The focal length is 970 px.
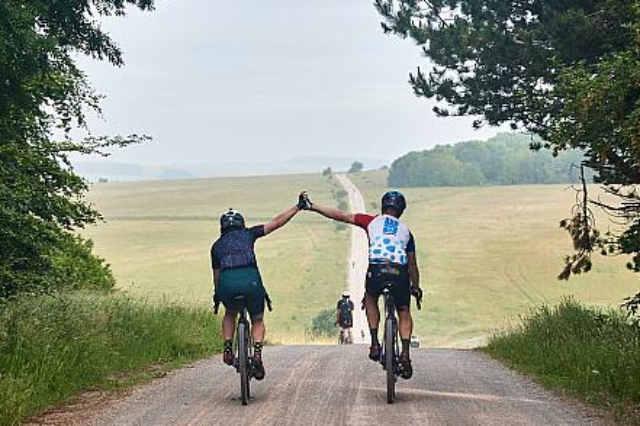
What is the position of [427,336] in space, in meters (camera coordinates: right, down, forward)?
(7.48, 8.63, 67.75)

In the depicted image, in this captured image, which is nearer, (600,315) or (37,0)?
(600,315)

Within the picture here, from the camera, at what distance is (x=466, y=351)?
66.1 ft

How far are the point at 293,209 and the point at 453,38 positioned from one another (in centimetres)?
1584

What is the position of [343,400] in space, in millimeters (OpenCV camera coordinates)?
(256, 2064, 10732)

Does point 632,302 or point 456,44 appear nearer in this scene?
point 632,302

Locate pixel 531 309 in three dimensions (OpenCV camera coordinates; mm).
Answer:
(4431, 2015, 20316)

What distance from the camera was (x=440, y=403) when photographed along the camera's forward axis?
10.6 m

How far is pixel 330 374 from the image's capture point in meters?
13.6

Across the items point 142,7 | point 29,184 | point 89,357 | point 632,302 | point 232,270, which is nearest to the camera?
point 232,270

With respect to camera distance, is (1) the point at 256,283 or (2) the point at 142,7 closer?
(1) the point at 256,283

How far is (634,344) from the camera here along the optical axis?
1205 centimetres

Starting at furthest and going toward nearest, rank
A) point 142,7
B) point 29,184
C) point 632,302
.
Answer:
point 142,7 → point 29,184 → point 632,302

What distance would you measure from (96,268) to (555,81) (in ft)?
52.1

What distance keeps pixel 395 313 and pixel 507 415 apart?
5.38 feet

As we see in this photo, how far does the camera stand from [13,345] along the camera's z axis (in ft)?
38.9

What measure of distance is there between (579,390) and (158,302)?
12.8 metres

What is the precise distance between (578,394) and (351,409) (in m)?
2.92

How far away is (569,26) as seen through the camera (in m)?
21.0

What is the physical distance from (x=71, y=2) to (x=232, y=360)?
680 inches

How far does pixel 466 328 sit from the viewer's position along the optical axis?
239 ft

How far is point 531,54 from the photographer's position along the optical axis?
2351 cm

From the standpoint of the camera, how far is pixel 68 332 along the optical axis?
1377 cm
